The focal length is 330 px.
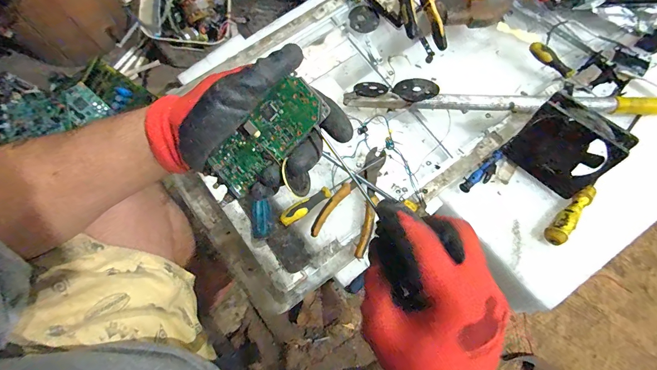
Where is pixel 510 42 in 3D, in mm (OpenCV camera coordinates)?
(335, -263, 606)

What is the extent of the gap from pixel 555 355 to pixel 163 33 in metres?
1.151

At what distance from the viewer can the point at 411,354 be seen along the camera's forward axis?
196mm

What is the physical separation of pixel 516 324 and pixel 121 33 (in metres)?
1.233

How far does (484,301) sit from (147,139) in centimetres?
27.3

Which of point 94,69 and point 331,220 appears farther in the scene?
point 94,69

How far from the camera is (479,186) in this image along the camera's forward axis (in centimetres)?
54.1

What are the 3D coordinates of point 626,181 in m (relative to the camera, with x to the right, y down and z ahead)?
(0.472, -0.006, 0.521)

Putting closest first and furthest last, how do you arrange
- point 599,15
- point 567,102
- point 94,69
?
point 567,102 < point 599,15 < point 94,69

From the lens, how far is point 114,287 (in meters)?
0.368

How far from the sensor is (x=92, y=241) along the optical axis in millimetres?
337

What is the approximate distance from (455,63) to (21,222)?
697 millimetres

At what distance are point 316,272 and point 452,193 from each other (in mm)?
260

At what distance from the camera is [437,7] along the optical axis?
1.991ft

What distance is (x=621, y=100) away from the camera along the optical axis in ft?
1.734

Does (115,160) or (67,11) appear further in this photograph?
(67,11)

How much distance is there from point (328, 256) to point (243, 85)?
0.311 m

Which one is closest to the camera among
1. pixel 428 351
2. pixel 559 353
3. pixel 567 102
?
pixel 428 351

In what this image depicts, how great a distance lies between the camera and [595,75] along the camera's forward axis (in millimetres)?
573

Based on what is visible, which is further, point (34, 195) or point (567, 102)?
point (567, 102)

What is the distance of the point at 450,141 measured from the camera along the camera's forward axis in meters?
0.551

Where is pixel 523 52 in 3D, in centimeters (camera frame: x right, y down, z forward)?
(35.3, -23.9, 59.6)

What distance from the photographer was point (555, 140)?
495 mm
